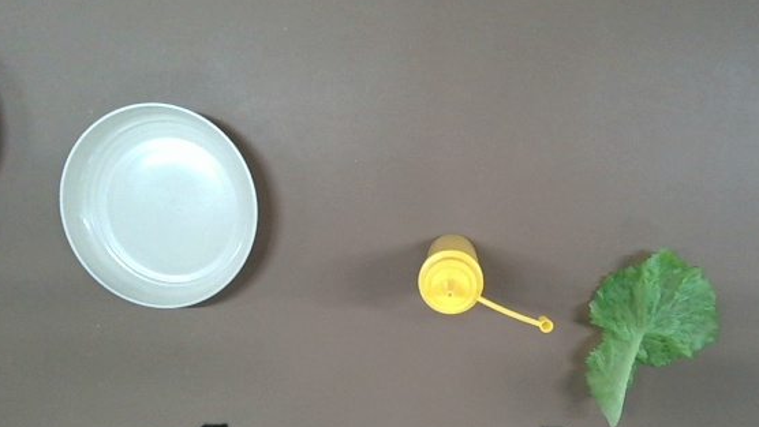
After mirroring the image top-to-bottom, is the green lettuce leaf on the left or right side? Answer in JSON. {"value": "right"}
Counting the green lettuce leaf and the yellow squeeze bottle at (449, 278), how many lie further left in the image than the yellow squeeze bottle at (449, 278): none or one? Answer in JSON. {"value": "none"}
